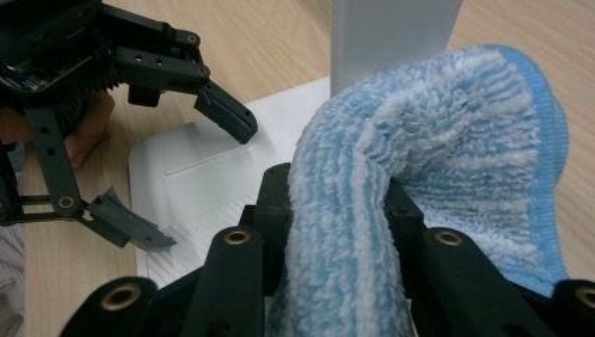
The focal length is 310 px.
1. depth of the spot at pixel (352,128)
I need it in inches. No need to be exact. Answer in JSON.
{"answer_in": 3}
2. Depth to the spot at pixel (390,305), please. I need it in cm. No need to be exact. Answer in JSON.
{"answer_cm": 6}
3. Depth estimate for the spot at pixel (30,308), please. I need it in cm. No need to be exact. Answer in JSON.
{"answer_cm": 17}
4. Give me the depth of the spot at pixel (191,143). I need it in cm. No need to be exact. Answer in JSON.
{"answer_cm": 20}
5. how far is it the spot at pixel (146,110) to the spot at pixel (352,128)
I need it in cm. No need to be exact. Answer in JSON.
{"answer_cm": 21}
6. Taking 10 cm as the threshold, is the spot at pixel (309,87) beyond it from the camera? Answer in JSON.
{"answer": true}
